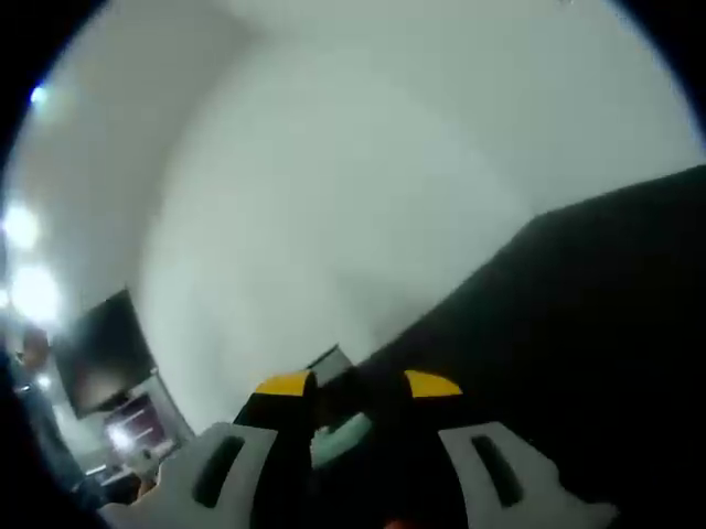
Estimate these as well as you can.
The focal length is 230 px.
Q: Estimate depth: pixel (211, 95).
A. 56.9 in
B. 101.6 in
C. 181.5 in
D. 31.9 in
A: D
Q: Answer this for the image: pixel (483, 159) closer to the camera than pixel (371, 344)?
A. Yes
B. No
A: A
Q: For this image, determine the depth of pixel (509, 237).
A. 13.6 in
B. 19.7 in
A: B
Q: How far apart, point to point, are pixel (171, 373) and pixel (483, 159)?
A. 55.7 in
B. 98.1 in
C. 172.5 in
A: B
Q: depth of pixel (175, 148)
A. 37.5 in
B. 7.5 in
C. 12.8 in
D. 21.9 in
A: A
